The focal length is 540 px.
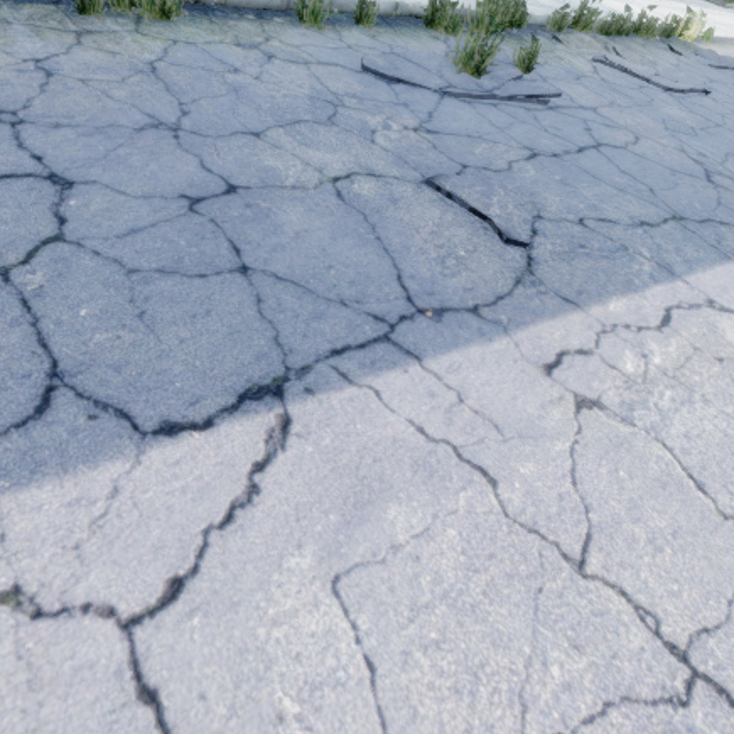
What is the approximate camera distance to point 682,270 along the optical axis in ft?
10.4

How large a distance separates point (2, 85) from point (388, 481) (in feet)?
9.50

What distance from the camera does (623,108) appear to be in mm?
5325

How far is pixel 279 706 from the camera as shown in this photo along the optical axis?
4.17ft

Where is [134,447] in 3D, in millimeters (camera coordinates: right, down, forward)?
(-669, 224, 1570)

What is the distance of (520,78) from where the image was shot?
16.9 ft

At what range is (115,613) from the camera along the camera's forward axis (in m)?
1.30

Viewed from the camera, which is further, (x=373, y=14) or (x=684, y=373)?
(x=373, y=14)

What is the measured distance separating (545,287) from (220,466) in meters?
1.84

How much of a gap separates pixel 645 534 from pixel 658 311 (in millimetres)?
1407

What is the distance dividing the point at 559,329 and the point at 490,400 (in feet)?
2.16

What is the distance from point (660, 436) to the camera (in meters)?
2.17

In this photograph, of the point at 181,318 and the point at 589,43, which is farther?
the point at 589,43

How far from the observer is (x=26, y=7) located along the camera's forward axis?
135 inches

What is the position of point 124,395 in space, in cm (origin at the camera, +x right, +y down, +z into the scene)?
(-75, 8, 167)

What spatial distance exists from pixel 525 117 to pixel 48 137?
3612 mm

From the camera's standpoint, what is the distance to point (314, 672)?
1.33 metres

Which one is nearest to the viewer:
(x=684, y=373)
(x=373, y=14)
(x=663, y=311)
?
(x=684, y=373)

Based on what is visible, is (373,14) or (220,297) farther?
(373,14)

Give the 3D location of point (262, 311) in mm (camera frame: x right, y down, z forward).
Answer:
(-405, -224, 2068)

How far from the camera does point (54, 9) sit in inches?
139

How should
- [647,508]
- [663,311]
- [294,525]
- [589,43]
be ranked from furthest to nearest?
1. [589,43]
2. [663,311]
3. [647,508]
4. [294,525]

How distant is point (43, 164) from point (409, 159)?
79.7 inches
